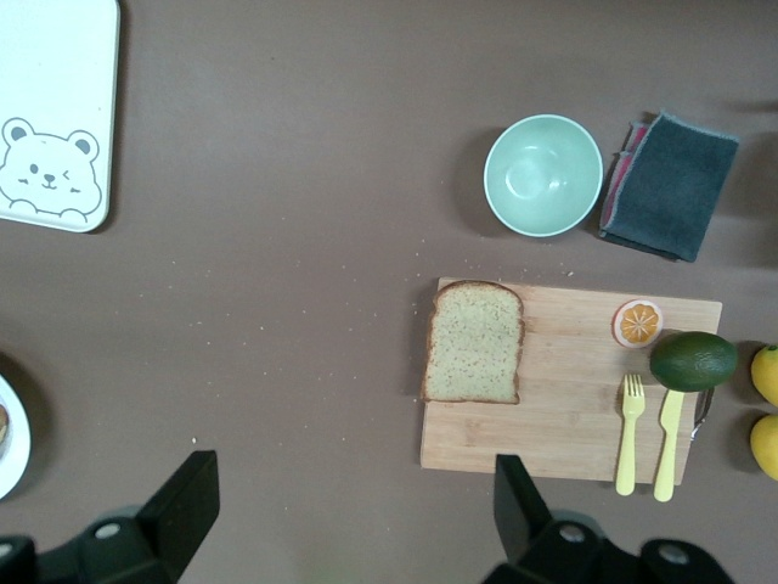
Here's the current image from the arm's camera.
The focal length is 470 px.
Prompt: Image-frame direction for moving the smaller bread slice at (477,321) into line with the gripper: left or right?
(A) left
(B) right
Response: A

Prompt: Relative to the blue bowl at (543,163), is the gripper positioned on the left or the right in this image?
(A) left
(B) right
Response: A

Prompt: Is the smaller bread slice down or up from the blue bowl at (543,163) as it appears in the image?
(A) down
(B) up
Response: A

